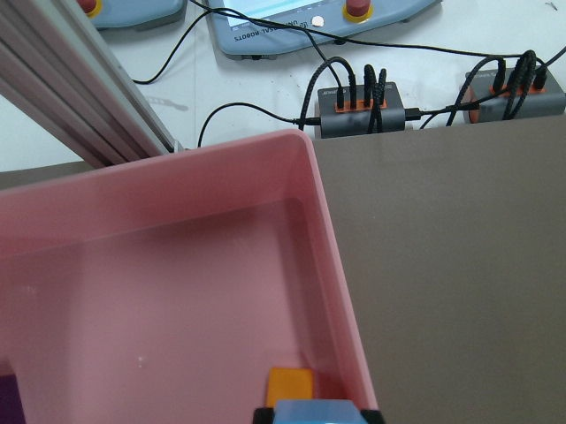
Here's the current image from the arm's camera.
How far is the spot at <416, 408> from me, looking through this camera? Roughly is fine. about 0.30 metres
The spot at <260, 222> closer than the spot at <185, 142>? yes
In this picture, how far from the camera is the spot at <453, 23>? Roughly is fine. about 0.53 metres
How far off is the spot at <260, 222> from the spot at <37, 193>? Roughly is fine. about 0.17 metres
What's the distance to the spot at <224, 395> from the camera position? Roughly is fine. about 0.31 metres
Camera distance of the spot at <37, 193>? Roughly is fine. about 0.27 metres
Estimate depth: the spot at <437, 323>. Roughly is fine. about 0.32 metres
